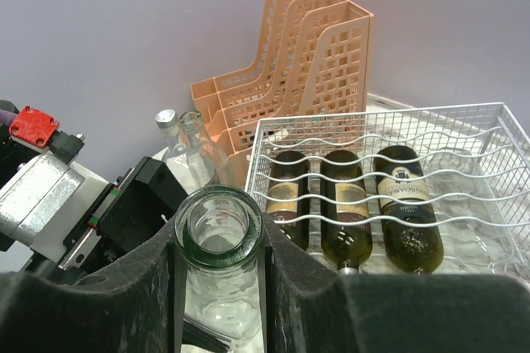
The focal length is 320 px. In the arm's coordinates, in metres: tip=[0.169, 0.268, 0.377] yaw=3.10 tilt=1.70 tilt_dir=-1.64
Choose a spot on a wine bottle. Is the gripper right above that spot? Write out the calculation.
Wine bottle: at (285, 190)
Spot straight below the gripper: below the image
Offset right in the image: about 0.029 m
Offset up in the image: about 0.275 m
Image right, in the arm's axes = (cos(yaw), sin(yaw)) = (cos(3.10), sin(3.10)) = (-0.999, 0.042)
Image up, in the arm's axes = (-sin(yaw), cos(yaw)) = (-0.042, -0.999)
Move = offset right * image right + offset up * image up = 0.029 * (-0.999, 0.042) + 0.275 * (-0.042, -0.999) = (-0.041, -0.274) m
Goal = tip + move = (0.169, 0.268) + (-0.041, -0.274) = (0.128, -0.006) m
Distance to move = sqrt((-0.041)^2 + (-0.274)^2) = 0.277 m
Lined up (within 0.02 m)? 0.277 >= 0.02, so no
